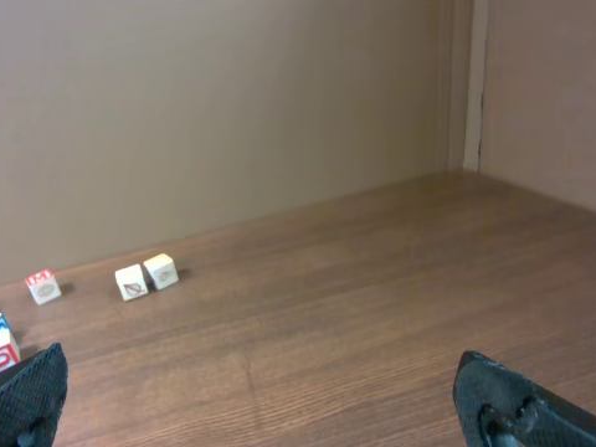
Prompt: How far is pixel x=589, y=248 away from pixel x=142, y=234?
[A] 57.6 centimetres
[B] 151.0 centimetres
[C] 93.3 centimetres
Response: A

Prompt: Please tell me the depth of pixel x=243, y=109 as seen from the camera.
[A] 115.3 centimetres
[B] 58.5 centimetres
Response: B

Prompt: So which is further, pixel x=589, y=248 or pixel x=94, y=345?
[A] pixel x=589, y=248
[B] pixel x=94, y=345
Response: A

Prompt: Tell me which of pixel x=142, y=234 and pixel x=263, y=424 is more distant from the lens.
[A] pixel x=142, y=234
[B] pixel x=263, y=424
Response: A

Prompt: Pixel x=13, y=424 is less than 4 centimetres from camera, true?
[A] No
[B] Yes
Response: A

